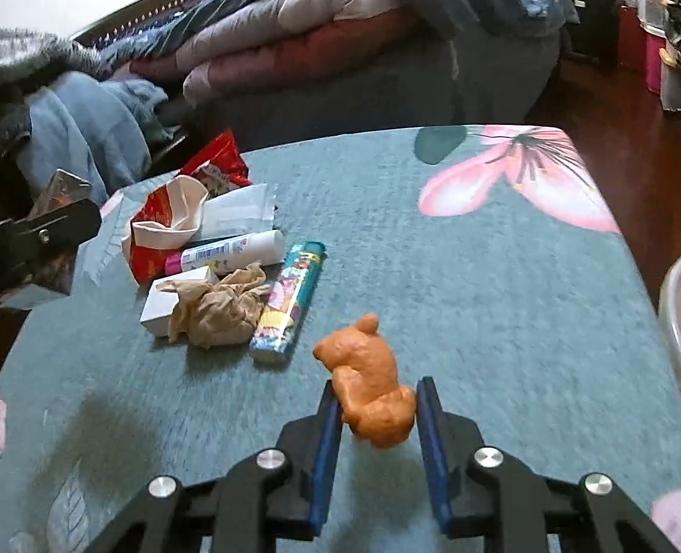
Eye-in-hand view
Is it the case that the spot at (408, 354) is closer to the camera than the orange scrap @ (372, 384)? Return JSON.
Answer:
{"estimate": false}
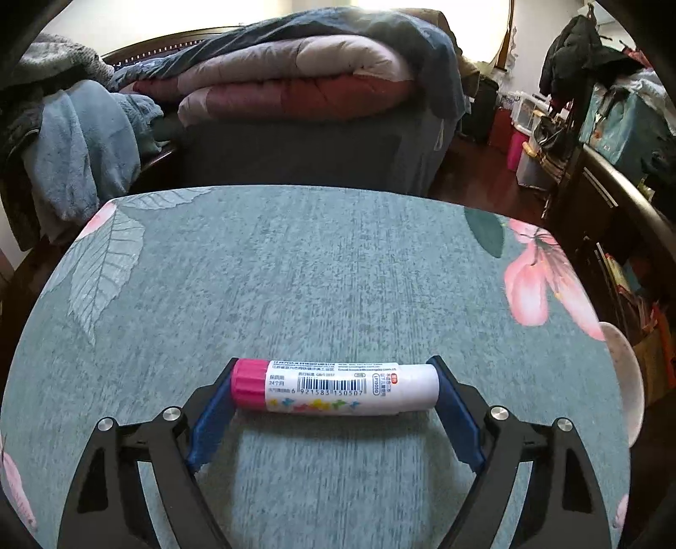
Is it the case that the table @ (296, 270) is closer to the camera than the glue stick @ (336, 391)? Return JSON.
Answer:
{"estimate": false}
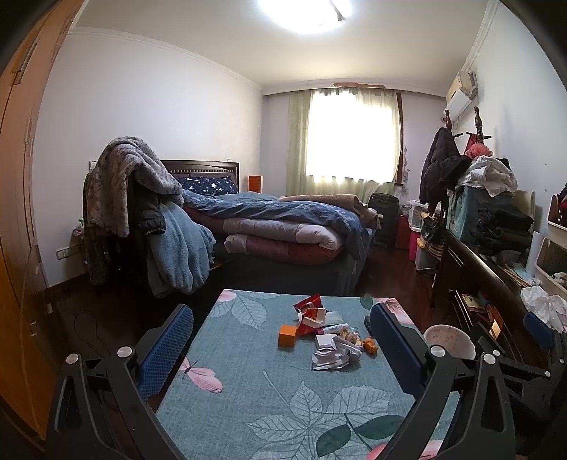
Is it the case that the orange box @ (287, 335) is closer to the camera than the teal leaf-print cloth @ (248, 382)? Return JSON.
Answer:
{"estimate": false}
